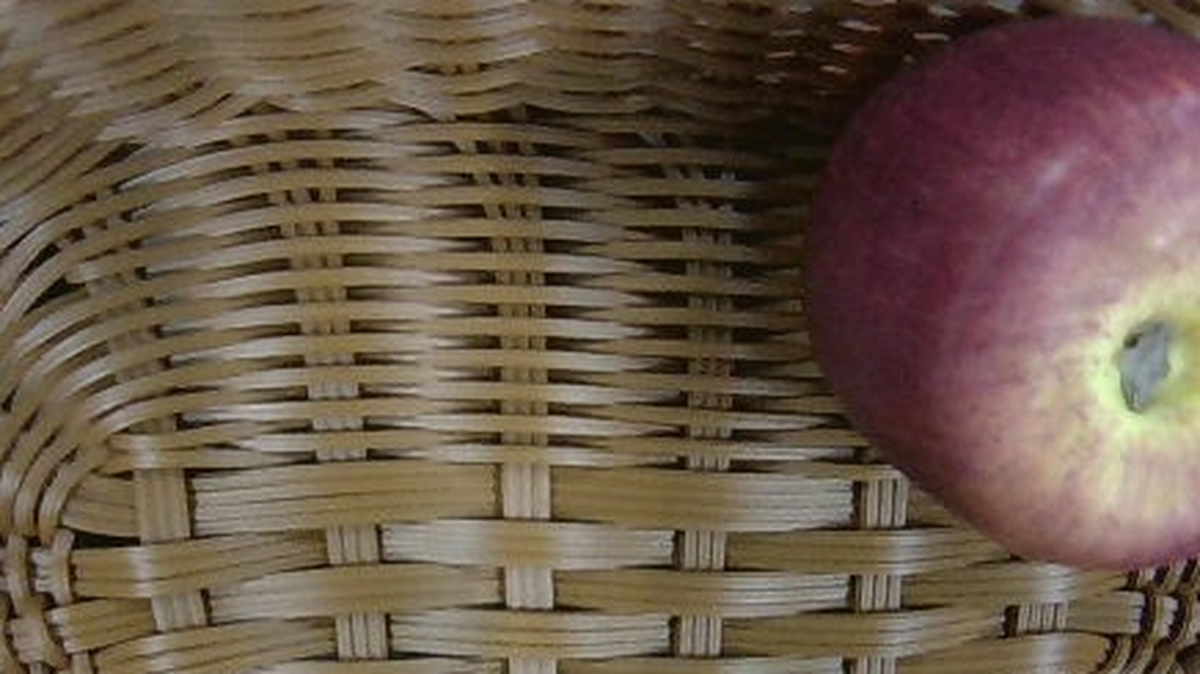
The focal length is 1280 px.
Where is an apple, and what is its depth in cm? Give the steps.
Pixel: (1105, 295)
Edges: (1008, 545), (1178, 37)
Apparent size = √((1178 - 1008)² + (545 - 37)²) = 536 px
Actual size ≈ 7.1 cm
Distance = focal length × actual size / apparent size = 1280 × 7.1 / 536 = 17.0 cm
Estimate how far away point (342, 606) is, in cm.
22.9
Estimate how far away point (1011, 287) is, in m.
0.164
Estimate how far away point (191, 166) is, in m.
0.214
